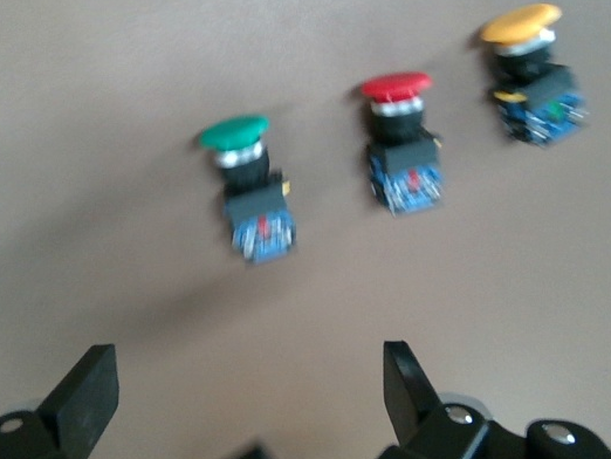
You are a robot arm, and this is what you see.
What's the depth of the yellow-capped button near (x=533, y=73) in this frame? A rough figure will do.
about 26 centimeters
Left or right: where is the red-capped button near (x=403, y=149) relative to the jaws?
right
Which way and how far, horizontally and vertically, to line the fingers up with the yellow-capped button near (x=533, y=73)? A rough figure will do.
16 centimeters right; 11 centimeters up
Along the tool's pointing axis, how far past the tip is the red-capped button near (x=403, y=149)? A rough figure will do.
about 10 centimeters
I'd like to know the vertical offset, gripper frame, from my fingers' line to the red-capped button near (x=403, y=149). A rough figure will do.
7 centimeters up
